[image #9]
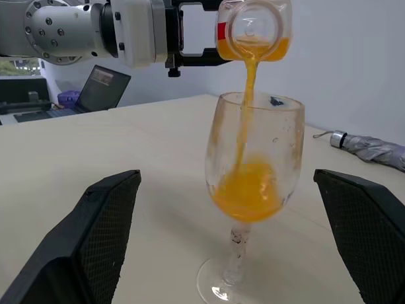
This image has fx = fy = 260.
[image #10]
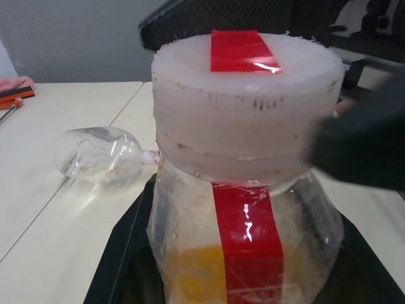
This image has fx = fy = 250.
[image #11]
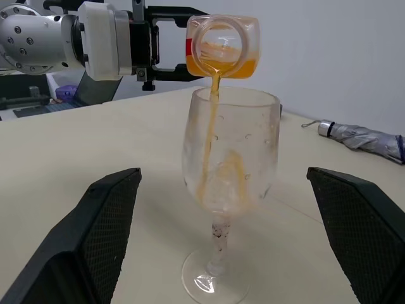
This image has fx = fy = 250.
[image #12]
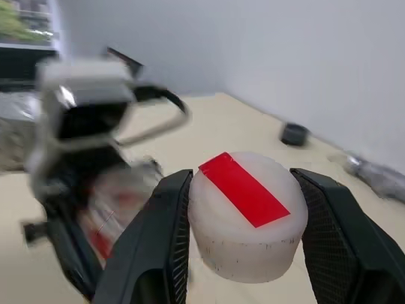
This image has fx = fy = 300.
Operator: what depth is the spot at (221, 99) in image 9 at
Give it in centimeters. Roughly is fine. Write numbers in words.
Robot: Eighteen centimetres
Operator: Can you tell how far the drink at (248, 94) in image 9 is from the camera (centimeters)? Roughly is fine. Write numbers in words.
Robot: Eighteen centimetres
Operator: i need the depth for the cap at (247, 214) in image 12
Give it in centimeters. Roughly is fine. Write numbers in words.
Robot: Eight centimetres
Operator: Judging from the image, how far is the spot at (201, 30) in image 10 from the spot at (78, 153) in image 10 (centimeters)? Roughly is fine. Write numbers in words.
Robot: Twenty-four centimetres
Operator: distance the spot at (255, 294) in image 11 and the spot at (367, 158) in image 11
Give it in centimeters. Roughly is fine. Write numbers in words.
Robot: Thirty-nine centimetres
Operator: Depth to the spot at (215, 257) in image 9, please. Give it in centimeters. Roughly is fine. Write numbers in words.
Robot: Twenty-six centimetres
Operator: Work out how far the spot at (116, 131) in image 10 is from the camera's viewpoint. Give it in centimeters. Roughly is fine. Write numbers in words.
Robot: Twenty-eight centimetres
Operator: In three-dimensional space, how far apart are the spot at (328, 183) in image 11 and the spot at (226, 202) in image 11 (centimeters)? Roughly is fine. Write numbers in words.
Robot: Ten centimetres
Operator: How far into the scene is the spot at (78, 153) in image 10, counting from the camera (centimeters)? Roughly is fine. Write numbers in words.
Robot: Twenty-seven centimetres
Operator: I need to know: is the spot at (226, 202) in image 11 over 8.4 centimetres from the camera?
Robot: Yes
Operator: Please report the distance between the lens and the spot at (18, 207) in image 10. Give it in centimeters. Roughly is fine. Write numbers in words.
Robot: Twenty-seven centimetres
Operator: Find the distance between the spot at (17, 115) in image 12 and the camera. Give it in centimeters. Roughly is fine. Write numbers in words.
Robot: Twenty centimetres
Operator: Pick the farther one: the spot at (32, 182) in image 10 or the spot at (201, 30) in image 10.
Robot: The spot at (32, 182) in image 10
